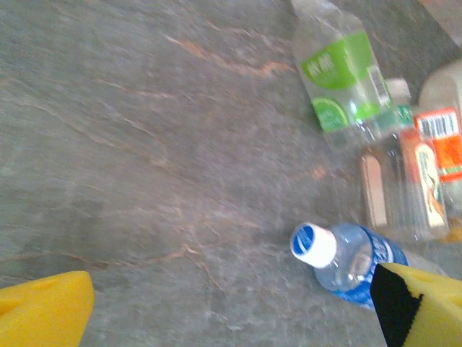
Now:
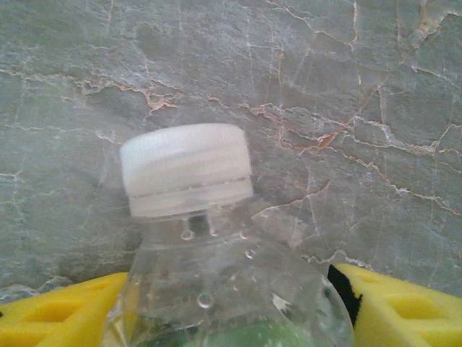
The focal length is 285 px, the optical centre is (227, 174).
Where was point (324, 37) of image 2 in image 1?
out of view
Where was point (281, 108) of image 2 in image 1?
out of view
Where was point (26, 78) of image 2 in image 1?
out of view
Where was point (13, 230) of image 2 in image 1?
[240, 11]
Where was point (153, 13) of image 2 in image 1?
out of view
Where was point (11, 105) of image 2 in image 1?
out of view
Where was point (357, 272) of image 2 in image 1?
on the gripper
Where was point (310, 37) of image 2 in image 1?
out of view
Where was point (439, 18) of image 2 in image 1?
out of view
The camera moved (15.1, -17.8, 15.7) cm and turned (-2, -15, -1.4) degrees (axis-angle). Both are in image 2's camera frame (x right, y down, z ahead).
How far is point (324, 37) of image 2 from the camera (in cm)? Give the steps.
In image 1: out of view, so can't triangulate
Estimated depth ≈ 11.9 cm
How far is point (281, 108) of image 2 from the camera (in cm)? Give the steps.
In image 1: out of view, so can't triangulate
Estimated depth ≈ 11.2 cm
